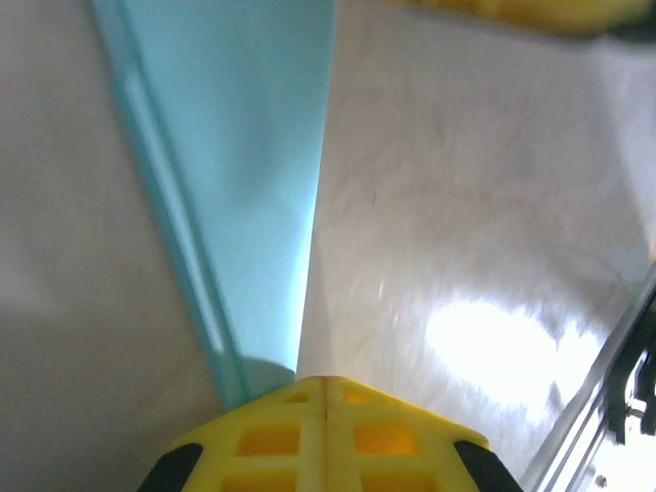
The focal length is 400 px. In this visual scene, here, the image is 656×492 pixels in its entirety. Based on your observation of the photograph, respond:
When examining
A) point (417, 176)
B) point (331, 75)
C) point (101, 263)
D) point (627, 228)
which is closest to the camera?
point (101, 263)

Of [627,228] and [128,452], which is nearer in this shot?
[128,452]

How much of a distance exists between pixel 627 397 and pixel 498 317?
0.643 ft

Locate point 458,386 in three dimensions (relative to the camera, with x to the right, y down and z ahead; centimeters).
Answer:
(4.7, 4.8, 13.9)

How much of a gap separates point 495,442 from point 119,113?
0.18 metres

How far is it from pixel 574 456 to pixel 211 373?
258 mm

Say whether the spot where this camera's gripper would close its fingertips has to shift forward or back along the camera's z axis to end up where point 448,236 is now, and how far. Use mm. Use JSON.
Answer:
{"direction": "forward", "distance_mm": 28}

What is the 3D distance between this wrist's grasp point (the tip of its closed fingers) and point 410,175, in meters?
0.06

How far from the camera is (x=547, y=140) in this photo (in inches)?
6.05

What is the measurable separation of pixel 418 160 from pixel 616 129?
15.9 centimetres

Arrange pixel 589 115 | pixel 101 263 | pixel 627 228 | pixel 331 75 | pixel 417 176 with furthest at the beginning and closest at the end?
pixel 627 228 → pixel 589 115 → pixel 417 176 → pixel 331 75 → pixel 101 263

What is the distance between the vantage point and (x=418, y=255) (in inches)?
4.46

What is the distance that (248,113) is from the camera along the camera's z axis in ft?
0.24

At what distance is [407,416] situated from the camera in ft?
0.23

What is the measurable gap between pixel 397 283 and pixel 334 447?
0.06 m

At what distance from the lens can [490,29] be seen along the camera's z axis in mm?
119

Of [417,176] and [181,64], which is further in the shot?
[417,176]

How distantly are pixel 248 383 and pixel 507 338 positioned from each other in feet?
0.38

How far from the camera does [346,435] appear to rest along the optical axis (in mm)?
66

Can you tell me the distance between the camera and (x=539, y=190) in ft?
0.51

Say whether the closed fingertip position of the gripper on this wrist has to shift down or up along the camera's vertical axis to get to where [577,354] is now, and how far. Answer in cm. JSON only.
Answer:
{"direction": "down", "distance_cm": 2.3}

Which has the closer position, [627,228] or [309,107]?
[309,107]

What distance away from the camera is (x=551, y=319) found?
184 mm

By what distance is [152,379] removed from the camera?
0.231 feet

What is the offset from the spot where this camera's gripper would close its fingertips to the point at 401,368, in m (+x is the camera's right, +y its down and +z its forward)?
(0.022, 0.000, 0.024)

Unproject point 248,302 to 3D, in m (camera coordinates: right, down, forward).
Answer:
(-0.015, 0.011, 0.081)

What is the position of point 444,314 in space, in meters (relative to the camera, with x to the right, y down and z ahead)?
(0.038, 0.021, 0.126)
